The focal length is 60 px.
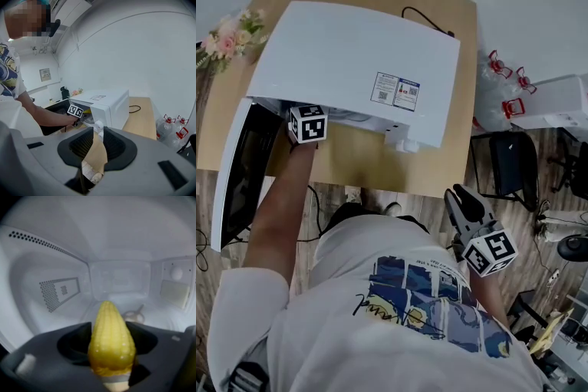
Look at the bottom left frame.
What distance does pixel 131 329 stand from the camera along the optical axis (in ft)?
0.211

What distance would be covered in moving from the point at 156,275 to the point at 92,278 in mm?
272

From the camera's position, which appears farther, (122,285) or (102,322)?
(122,285)

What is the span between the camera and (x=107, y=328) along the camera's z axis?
6.7cm

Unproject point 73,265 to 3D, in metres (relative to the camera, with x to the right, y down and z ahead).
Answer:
(-0.072, -0.080, 0.156)

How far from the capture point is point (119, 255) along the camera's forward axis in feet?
0.541

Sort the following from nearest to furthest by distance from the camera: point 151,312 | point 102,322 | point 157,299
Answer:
point 102,322, point 151,312, point 157,299

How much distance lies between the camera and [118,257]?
176mm

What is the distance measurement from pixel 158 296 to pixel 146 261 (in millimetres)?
159

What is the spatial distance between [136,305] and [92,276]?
0.680 feet

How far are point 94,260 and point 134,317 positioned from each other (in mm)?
234

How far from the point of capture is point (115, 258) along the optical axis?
0.189 m

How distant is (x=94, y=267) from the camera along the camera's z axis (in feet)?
0.738

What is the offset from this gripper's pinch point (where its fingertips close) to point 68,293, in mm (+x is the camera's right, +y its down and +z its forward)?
(-102, -54, 34)

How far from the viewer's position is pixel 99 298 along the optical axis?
0.258 meters

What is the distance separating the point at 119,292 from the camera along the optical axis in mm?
247

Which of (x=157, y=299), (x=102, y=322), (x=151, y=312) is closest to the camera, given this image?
(x=102, y=322)

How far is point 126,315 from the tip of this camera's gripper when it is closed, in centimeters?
6.5

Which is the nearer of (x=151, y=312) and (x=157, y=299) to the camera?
(x=151, y=312)

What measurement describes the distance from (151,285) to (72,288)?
0.313 metres

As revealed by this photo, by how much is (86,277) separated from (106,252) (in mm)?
115

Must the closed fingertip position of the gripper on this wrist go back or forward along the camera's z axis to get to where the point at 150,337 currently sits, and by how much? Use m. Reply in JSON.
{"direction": "back", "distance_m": 0.075}

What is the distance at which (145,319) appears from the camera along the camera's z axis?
0.366ft

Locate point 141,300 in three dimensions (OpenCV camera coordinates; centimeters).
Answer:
(18.6, 2.9, 20.2)

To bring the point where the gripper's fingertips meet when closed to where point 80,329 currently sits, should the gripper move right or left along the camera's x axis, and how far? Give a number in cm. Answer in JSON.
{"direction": "left", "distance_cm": 5.0}

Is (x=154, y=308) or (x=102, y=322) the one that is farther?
(x=154, y=308)

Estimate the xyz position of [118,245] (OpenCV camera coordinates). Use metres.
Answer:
(0.047, -0.122, 0.111)
